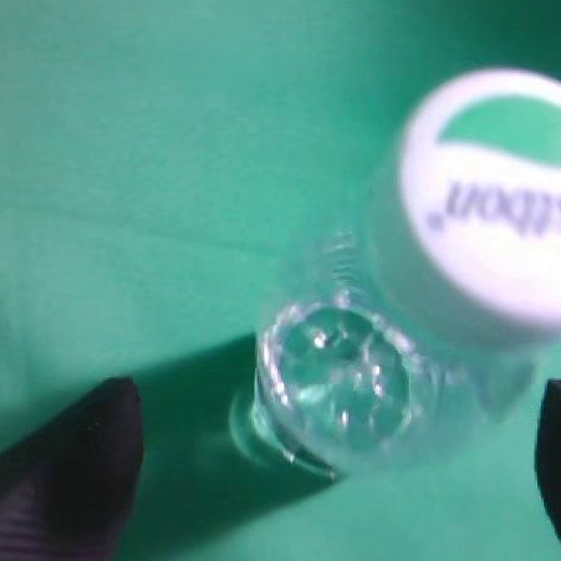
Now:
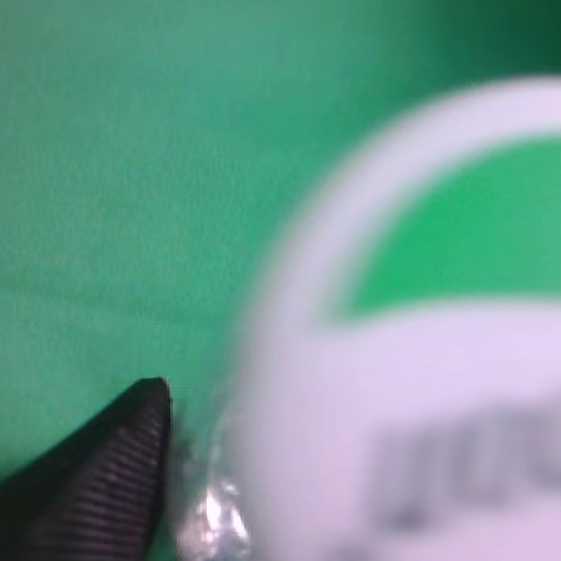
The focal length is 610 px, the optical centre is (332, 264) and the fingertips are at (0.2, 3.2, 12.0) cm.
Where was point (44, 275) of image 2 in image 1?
[81, 204]
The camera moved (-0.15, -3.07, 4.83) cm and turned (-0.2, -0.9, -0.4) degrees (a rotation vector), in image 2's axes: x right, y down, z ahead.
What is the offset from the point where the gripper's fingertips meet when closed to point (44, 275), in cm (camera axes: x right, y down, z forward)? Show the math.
In image 1: (81, 204)
Lens distortion: small
Corrected for the turn = (81, 204) rotated by (0.2, 0.9, 0.4) degrees = (92, 201)
Parallax in y = 201 − 275 = -74 px
Pixels from centre = 201 − 264 = -63 px
Depth = (focal length × move down − pixels from centre × move ahead) ÷ parallax = (610 × (-3.07) − (-63) × 4.83) ÷ (-74) = (-1872.7 − (-304.29)) ÷ (-74) = -1568.41 ÷ (-74) = 21.2 cm
Right of the camera = (x − centre x) × depth ÷ focal length = (44 − 332) × 21.2 ÷ 610 = -10.0 cm
Down from the camera = (y − centre y) × depth ÷ focal length = (275 − 264) × 21.2 ÷ 610 = 0.4 cm
From the fingertips = (right, down, depth) − fingertips = (-10.0, 0.4, 21.2) − (0.2, 3.2, 12.0) = (-10.2, -2.8, 9.2) cm
Between the fingers? no
